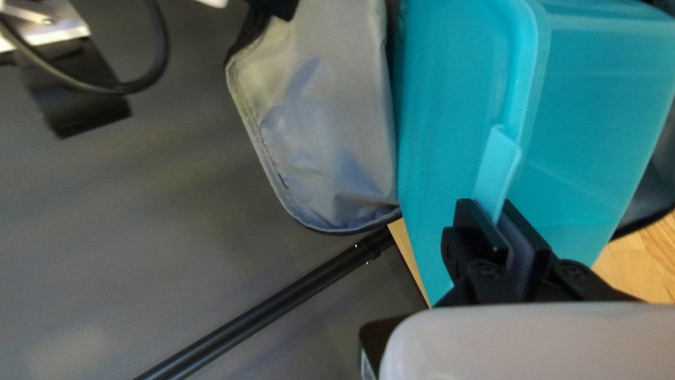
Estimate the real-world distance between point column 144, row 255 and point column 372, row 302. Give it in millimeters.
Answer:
453 mm
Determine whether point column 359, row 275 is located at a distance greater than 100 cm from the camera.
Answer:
nope
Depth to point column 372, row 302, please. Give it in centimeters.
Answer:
76.9 cm
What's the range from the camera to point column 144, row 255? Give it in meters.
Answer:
0.641 m
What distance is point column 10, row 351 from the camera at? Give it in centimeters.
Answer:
54.9 cm
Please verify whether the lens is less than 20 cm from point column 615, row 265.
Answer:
nope
